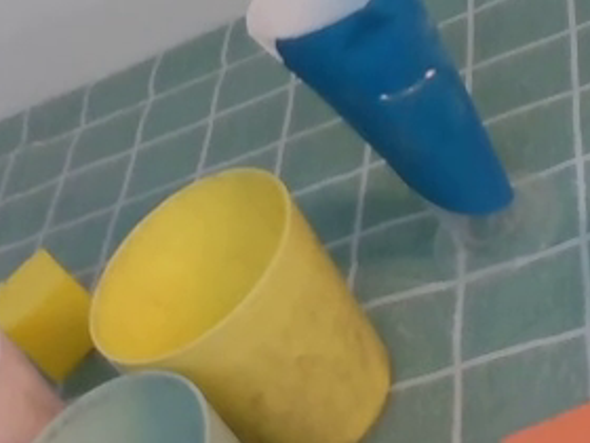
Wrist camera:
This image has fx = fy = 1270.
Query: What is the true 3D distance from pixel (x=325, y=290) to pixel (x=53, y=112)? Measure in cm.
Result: It's about 33.4 cm.
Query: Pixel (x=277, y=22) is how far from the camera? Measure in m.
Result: It's about 0.394 m away.
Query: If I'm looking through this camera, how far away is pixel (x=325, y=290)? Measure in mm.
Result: That's 392 mm.
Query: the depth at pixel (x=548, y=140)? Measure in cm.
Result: It's 46.0 cm away.
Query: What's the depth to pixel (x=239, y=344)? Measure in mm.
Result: It's 368 mm away.
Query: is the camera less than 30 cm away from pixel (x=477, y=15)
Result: No.
